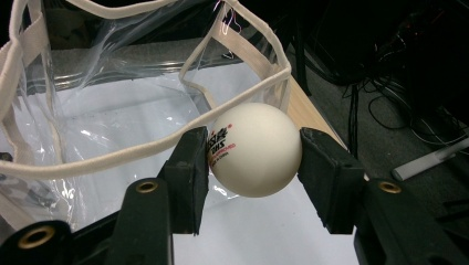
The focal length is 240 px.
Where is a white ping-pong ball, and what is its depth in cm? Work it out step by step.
Location: (254, 149)
Edge pixels: (208, 150), (301, 150)
Span in pixels = 301 − 208 = 93 px
Real span ≈ 3.4 cm
Depth = focal length × real span ÷ span in pixels = 240 × 3.4 ÷ 93 = 8.8 cm
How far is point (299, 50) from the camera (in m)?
1.443
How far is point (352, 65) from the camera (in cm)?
146.7
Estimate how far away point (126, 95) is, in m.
0.406
